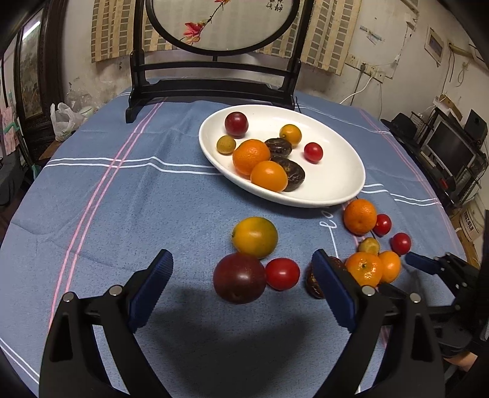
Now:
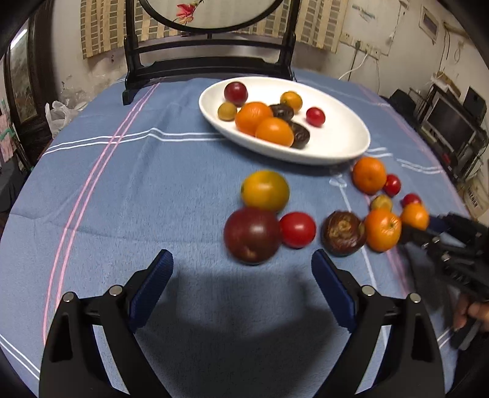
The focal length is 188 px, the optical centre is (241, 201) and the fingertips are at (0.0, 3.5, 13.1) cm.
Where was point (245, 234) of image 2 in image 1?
[232, 281]
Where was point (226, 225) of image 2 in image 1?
[216, 270]
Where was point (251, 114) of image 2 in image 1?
[248, 154]
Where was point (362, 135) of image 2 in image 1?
[357, 174]
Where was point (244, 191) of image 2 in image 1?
[235, 237]
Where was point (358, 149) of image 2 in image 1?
[351, 192]
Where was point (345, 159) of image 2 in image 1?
[337, 203]
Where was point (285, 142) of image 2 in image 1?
[278, 187]
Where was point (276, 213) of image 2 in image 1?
[262, 259]
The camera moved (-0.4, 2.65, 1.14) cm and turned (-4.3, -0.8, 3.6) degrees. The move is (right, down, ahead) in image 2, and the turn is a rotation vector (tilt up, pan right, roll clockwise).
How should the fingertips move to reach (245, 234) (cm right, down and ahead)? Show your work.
In image 1: (232, 281)
Lens distortion: too large to triangulate
Estimated depth ≈ 11.6 cm
Right of the camera = (x - centre x) × depth / focal length = (245 - 241) × 11.6 / 188 = 0.2 cm
Down from the camera = (y - centre y) × depth / focal length = (234 - 201) × 11.6 / 188 = 2.0 cm
Offset = (right, down, depth) - fingertips = (0.2, 2.0, 11.6) - (0.0, 3.5, 13.1) = (0.2, -1.5, -1.5) cm
Would closing now pinch that exact spot? maybe
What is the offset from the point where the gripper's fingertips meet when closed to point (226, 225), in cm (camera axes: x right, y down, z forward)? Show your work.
In image 1: (216, 270)
Lens distortion: too large to triangulate
Estimated depth ≈ 12.6 cm
Right of the camera = (x - centre x) × depth / focal length = (226 - 241) × 12.6 / 188 = -1.0 cm
Down from the camera = (y - centre y) × depth / focal length = (225 - 201) × 12.6 / 188 = 1.6 cm
Offset = (right, down, depth) - fingertips = (-1.0, 1.6, 12.6) - (0.0, 3.5, 13.1) = (-1.0, -1.9, -0.5) cm
Would closing now pinch that exact spot? no
